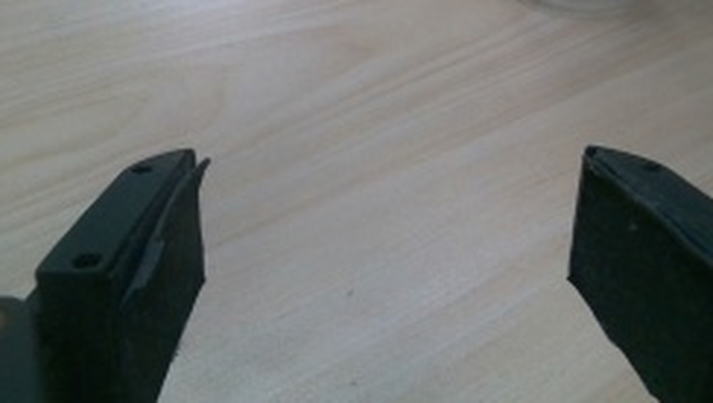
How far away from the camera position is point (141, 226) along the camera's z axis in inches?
2.96

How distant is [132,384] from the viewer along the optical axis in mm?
70

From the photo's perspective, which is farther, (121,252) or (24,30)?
(24,30)

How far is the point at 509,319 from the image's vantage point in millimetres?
179

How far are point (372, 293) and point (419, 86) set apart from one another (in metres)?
0.083

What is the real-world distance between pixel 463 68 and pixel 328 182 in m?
0.074

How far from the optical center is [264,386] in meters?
0.160

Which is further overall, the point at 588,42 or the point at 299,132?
the point at 588,42

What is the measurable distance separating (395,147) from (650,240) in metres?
0.129

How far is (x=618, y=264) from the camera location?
0.301ft

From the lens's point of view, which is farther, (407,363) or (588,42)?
(588,42)

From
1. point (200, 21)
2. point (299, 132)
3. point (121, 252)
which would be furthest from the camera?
point (200, 21)

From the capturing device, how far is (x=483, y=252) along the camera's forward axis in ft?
0.623

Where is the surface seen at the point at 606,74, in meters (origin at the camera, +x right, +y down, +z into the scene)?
(0.095, -0.048, 0.241)

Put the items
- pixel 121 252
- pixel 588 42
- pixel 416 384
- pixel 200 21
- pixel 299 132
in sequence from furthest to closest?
pixel 588 42 → pixel 200 21 → pixel 299 132 → pixel 416 384 → pixel 121 252

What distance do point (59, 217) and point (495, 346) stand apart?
12.6 cm

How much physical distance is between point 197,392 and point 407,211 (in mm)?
79

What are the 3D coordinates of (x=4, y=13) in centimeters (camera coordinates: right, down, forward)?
(-12.8, -6.8, 22.0)

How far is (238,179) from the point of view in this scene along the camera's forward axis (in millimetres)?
193

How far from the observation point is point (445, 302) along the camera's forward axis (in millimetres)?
180

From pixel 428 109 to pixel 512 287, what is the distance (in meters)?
0.069

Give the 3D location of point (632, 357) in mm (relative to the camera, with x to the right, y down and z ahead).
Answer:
(38, 21, 90)

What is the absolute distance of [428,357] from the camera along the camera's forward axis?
0.558 ft
